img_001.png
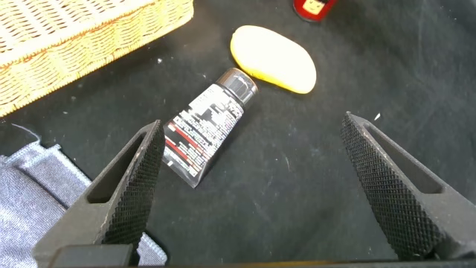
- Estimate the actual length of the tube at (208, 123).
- about 0.129 meters
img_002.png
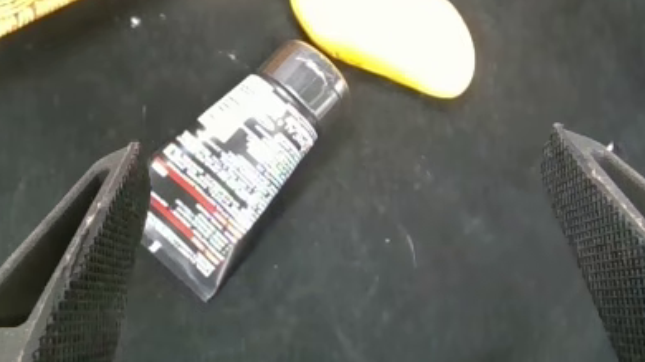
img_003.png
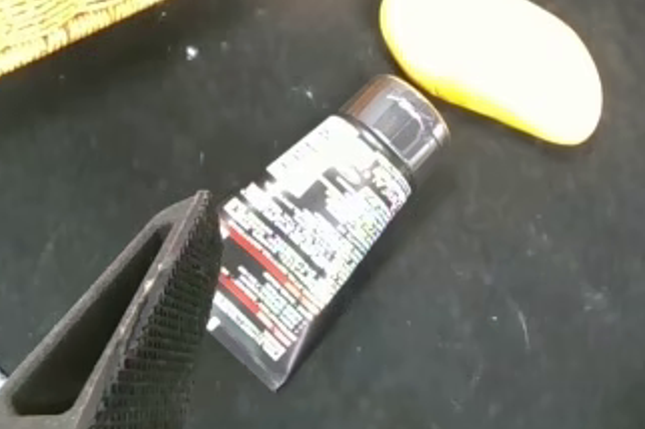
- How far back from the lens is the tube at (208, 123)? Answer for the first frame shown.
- about 0.257 meters
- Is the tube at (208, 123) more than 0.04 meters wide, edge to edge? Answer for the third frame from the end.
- yep
